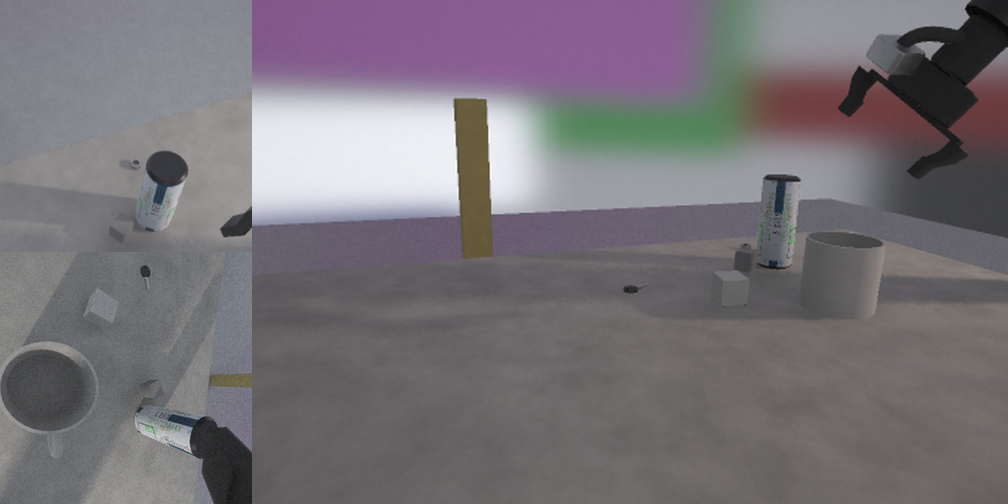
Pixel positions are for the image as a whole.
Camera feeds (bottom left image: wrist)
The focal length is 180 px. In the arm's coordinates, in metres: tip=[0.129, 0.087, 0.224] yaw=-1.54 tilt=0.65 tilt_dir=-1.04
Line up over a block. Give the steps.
Block: pixel (151, 389)
Spot straight below the gripper: (40, 404)
Error right in the image ≈ 0.158 m
Error up in the image ≈ 0.011 m
Image right, in the arm's axes = (cos(yaw), sin(yaw)) = (cos(-1.54), sin(-1.54)) = (0.031, -1.000)
Image up, in the arm's axes = (-sin(yaw), cos(yaw)) = (1.000, 0.031)
Move = error right × image right + error up × image up = 0.158 × (0.031, -1.000) + 0.011 × (1.000, 0.031) = (0.016, -0.158) m
Target = tip + move = (0.129, 0.087) + (0.016, -0.158) = (0.145, -0.071) m
Length of the move = √(0.016² + (-0.158)²) = 0.159 m
Lined up before moving (within 0.02 m)? 0.159 ≥ 0.02, so no
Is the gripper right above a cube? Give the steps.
Cube: pixel (101, 309)
Spot straight below the gripper: (40, 404)
Error right in the image ≈ 0.077 m
Error up in the image ≈ 0.123 m
Image right, in the arm's axes = (cos(yaw), sin(yaw)) = (cos(-1.54), sin(-1.54)) = (0.031, -1.000)
Image up, in the arm's axes = (-sin(yaw), cos(yaw)) = (1.000, 0.031)
Move = error right × image right + error up × image up = 0.077 × (0.031, -1.000) + 0.123 × (1.000, 0.031) = (0.125, -0.073) m
Target = tip + move = (0.129, 0.087) + (0.125, -0.073) = (0.254, 0.014) m
Length of the move = √(0.125² + (-0.073)²) = 0.145 m
Lined up (within 0.02 m)? 0.145 ≥ 0.02, so no
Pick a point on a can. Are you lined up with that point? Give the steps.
Can: pixel (174, 428)
Spot straight below the gripper: (40, 404)
Error right in the image ≈ 0.139 m
Error up in the image ≈ -0.034 m
Image right, in the arm's axes = (cos(yaw), sin(yaw)) = (cos(-1.54), sin(-1.54)) = (0.031, -1.000)
Image up, in the arm's axes = (-sin(yaw), cos(yaw)) = (1.000, 0.031)
Move = error right × image right + error up × image up = 0.139 × (0.031, -1.000) + (-0.034) × (1.000, 0.031) = (-0.030, -0.140) m
Target = tip + move = (0.129, 0.087) + (-0.030, -0.140) = (0.099, -0.053) m
Length of the move = √((-0.030)² + (-0.140)²) = 0.143 m
Lined up (within 0.02 m)? 0.143 ≥ 0.02, so no
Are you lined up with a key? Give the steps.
Key: pixel (146, 275)
Spot straight below the gripper: (40, 404)
Error right in the image ≈ 0.172 m
Error up in the image ≈ 0.203 m
Image right, in the arm's axes = (cos(yaw), sin(yaw)) = (cos(-1.54), sin(-1.54)) = (0.031, -1.000)
Image up, in the arm's axes = (-sin(yaw), cos(yaw)) = (1.000, 0.031)
Move = error right × image right + error up × image up = 0.172 × (0.031, -1.000) + 0.203 × (1.000, 0.031) = (0.208, -0.166) m
Target = tip + move = (0.129, 0.087) + (0.208, -0.166) = (0.337, -0.079) m
Length of the move = √(0.208² + (-0.166)²) = 0.266 m
Lined up (within 0.02 m)? 0.266 ≥ 0.02, so no
